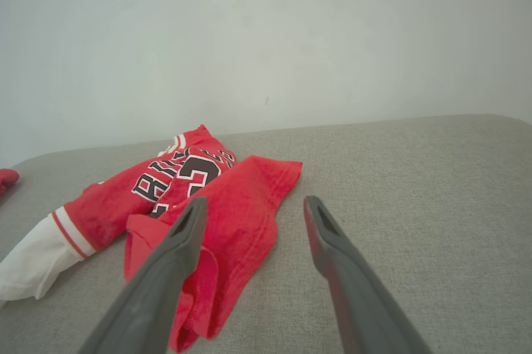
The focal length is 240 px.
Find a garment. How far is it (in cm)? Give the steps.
Pixel: (84, 226)
Endpoints: (80, 196), (111, 241)
Size in pixels = √((111 - 80)² + (241 - 196)²) = 55 px
True size ≈ 5.6 cm
Depth = focal length × true size / size in pixels = 240 × 5.6 / 55 = 24.4 cm
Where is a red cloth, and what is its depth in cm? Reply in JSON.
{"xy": [245, 194], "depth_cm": 22.6}
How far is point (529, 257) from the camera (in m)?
0.185
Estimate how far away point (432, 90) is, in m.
0.479
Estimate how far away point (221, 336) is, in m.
0.182
